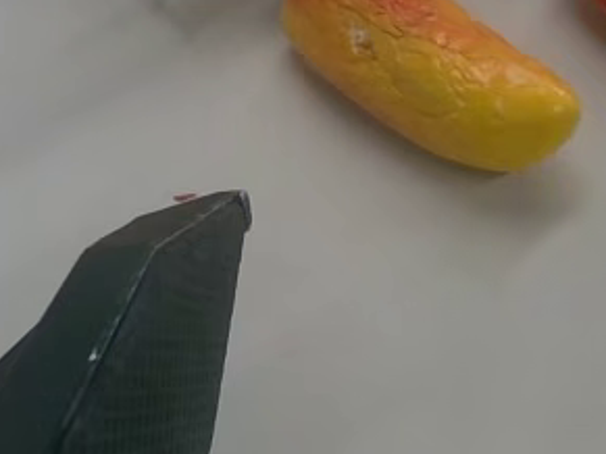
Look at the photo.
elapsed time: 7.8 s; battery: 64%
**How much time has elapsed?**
7.8 s

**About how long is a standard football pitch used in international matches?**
It is about 105 metres long.

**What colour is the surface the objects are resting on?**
Light grey or off-white

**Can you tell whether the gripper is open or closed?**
No, only one dark finger is clearly in view, so it's hard to tell.

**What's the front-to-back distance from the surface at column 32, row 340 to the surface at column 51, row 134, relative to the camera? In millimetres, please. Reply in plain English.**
Roughly 227 millimeters farther from the camera.

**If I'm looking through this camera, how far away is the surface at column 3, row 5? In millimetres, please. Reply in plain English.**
Its depth is about 336 millimeters.

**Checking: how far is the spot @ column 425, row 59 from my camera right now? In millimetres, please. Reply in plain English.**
Depth: 232 millimeters.

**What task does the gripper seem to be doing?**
Reaching for toy food

